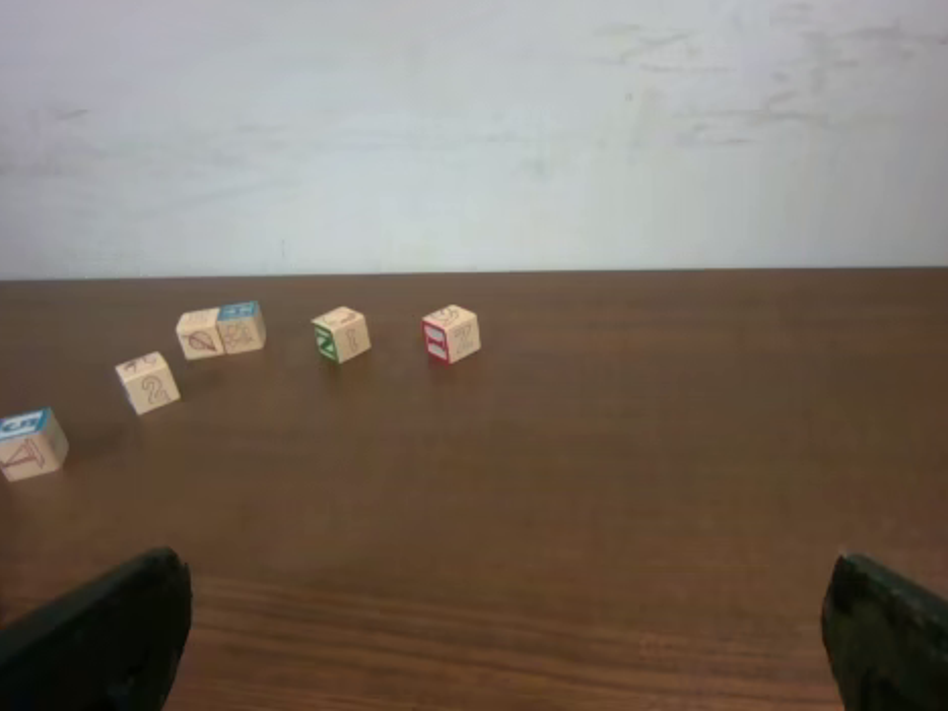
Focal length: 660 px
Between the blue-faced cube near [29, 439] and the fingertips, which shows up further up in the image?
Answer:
the blue-faced cube near [29, 439]
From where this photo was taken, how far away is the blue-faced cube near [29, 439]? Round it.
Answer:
approx. 40 cm
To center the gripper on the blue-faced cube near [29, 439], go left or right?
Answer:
left
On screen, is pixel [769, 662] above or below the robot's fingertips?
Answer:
below
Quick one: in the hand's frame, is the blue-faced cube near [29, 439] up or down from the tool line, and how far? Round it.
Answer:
down 15 cm
